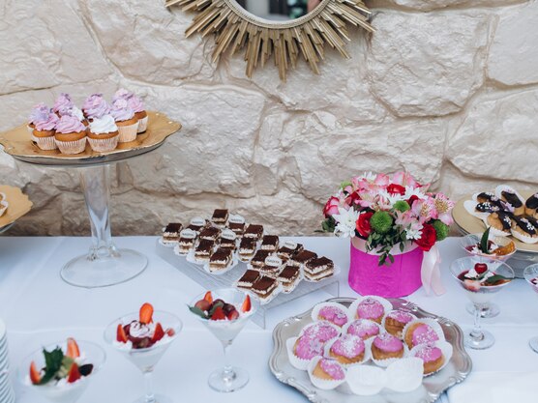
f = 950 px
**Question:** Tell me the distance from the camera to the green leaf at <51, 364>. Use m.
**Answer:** 1.25

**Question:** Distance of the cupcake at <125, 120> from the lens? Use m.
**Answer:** 1.63

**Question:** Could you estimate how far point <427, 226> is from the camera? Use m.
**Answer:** 1.57

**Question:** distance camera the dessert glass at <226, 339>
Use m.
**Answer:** 1.38

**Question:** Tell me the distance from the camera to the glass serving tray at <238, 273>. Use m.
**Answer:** 1.66

